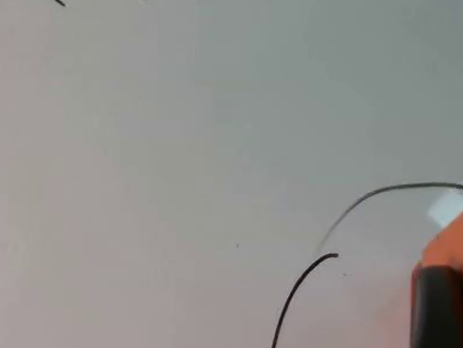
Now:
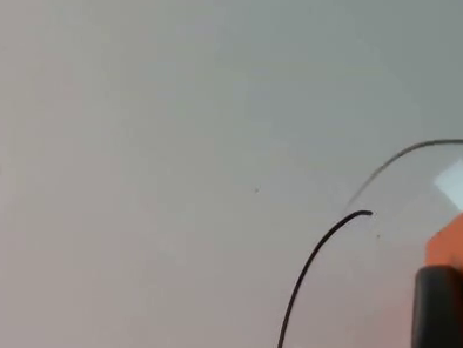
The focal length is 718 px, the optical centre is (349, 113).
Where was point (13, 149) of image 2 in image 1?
[24, 233]
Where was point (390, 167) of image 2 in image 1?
[351, 213]
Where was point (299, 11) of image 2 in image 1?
[261, 86]
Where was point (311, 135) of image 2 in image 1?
[281, 193]
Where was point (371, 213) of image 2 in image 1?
[337, 255]
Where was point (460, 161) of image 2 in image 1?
[411, 202]
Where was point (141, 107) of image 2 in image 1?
[131, 185]
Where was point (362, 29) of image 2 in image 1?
[317, 97]
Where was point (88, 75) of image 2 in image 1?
[84, 162]
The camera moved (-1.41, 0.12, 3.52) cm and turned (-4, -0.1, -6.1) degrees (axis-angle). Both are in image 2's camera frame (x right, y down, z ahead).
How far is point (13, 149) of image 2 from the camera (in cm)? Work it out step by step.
Same point in image 1: (24, 233)
Lens distortion: small
Without the rotation = (24, 233) rotated by (4, 0.1, 6.1) degrees = (20, 147)
Shift in x = 20 - 13 = 7 px, too small to triangulate
Depth: about 21.9 cm
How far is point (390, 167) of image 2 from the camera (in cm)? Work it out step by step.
Same point in image 1: (351, 213)
Lens distortion: small
Without the rotation = (351, 213) rotated by (4, 0.1, 6.1) degrees = (344, 162)
Shift in x = 344 - 390 = -46 px
Pixels from centre = 344 - 349 = -5 px
Depth = (focal length * move right - pixels from centre * move ahead) / shift = (718 * (-1.41) - (-5) * 3.52) / (-46) = (-1012.38 - (-17.6)) / (-46) = -994.78 / (-46) = 21.6 cm
